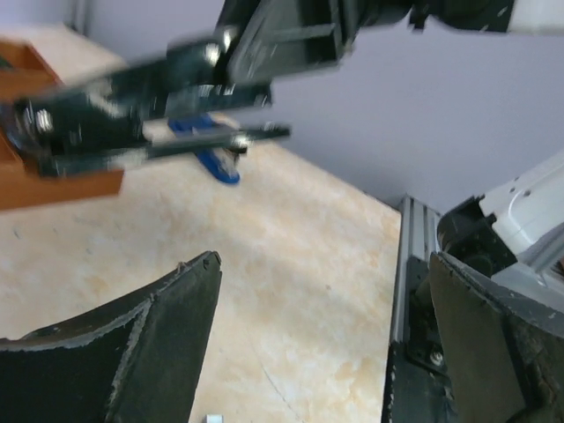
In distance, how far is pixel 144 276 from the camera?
14.28 inches

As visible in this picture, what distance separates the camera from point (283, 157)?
26.17 inches

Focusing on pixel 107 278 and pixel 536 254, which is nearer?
pixel 107 278

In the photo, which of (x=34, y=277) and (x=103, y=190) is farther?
(x=103, y=190)

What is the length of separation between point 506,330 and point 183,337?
8.6 centimetres

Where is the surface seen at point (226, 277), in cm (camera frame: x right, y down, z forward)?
(-5.6, 6.7, 40.0)

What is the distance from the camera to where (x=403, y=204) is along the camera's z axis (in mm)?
720

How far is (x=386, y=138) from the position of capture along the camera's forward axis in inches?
27.82

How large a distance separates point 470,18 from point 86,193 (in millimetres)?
386

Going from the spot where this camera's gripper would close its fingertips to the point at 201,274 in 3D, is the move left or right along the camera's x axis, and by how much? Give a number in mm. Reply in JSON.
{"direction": "left", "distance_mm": 43}

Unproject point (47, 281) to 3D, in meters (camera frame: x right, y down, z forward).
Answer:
(-0.186, 0.056, 0.324)

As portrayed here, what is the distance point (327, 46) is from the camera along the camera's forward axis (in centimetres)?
24.6

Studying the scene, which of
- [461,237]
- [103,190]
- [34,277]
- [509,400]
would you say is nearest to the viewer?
[509,400]

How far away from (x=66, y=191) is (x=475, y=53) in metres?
0.615

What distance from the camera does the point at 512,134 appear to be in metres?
0.630

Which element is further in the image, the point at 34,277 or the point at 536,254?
the point at 536,254

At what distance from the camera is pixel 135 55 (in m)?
0.792

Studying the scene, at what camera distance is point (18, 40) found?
1.683ft

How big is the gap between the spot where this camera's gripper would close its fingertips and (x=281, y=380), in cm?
22.2

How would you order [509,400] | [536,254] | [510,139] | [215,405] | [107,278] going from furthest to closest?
[536,254] → [510,139] → [107,278] → [215,405] → [509,400]

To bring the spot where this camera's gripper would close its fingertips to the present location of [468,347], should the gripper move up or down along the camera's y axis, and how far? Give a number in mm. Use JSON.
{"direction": "down", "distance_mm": 20}

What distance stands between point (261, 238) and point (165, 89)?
0.936 ft

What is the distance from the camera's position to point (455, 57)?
0.608 m

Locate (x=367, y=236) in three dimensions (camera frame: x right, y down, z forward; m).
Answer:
(0.132, 0.038, 0.570)

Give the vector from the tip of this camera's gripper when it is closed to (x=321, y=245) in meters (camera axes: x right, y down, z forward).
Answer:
(0.037, 0.026, 0.359)

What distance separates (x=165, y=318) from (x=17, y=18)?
0.783 metres

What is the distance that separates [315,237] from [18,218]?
1.046ft
